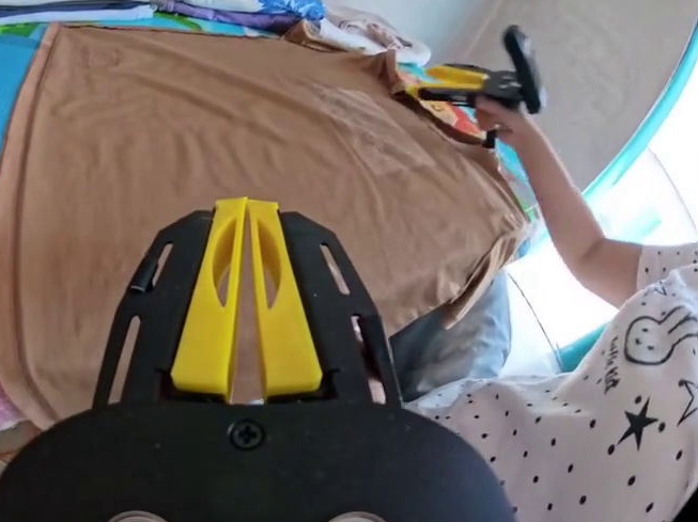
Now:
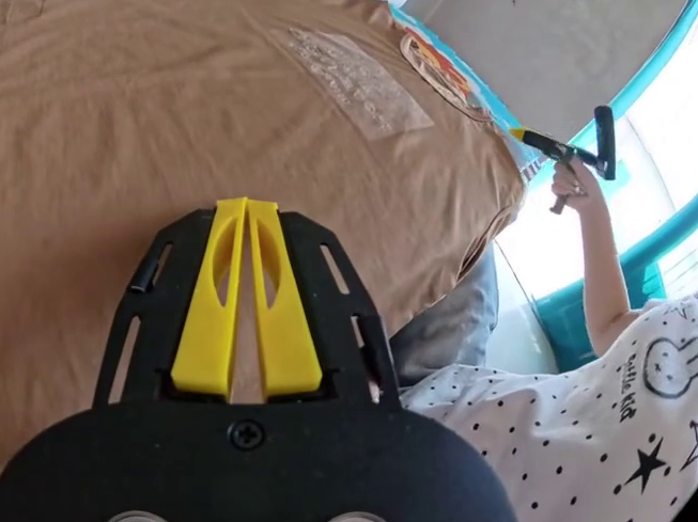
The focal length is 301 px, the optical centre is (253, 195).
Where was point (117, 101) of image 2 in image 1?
[189, 136]
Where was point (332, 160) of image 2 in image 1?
[346, 186]
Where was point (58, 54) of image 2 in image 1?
[140, 97]
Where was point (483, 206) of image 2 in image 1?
[479, 227]
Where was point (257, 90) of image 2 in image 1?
[290, 134]
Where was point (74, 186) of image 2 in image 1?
[162, 189]
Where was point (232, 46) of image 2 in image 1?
[271, 99]
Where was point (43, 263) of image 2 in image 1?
[140, 236]
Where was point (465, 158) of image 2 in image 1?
[463, 190]
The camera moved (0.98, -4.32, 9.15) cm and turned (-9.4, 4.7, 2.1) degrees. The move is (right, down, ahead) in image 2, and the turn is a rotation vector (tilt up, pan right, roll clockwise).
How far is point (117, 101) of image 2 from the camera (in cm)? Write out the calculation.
Same point in image 1: (189, 136)
Lens distortion: too large to triangulate
Depth by eye ≈ 24.3 cm
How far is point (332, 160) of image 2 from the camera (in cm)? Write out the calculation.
Same point in image 1: (346, 186)
Lens distortion: small
Without the rotation = (346, 186) rotated by (9.4, -4.7, -2.1) degrees = (320, 134)
Disparity in y = 134 - 160 = -26 px
Pixels from centre = 134 - 195 = -61 px
Depth = (focal length · move down - pixels from centre · move ahead) / disparity = (301 · (-4.32) - (-61) · 9.15) / (-26) = (-1300.32 - (-558.15)) / (-26) = -742.17 / (-26) = 28.5 cm
